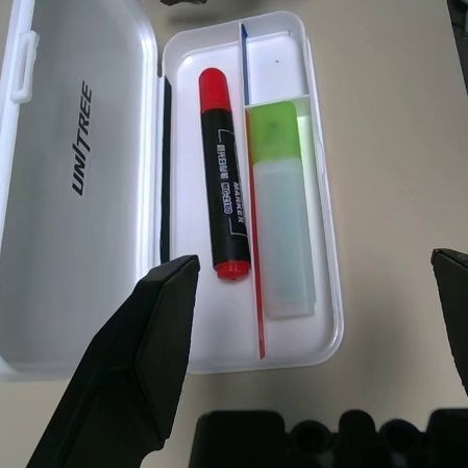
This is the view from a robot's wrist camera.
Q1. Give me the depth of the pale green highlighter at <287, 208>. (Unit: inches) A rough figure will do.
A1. Roughly 8 inches from the viewpoint.

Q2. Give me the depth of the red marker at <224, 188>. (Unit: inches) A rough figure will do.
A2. Roughly 8 inches from the viewpoint.

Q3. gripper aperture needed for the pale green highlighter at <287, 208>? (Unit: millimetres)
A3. Probably around 26 millimetres.

